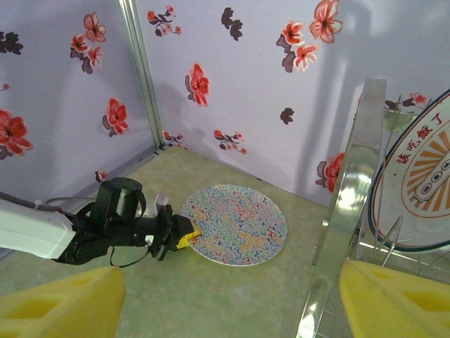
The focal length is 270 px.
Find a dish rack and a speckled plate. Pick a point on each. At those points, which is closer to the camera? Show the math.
Dish rack: pixel (346, 239), depth ≈ 21.0 cm
Speckled plate: pixel (242, 225), depth ≈ 64.5 cm
Compare the depths: 21.0 < 64.5
Closer to the camera: dish rack
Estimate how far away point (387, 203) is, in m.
0.271
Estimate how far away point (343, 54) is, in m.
0.490
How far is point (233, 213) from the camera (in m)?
0.675
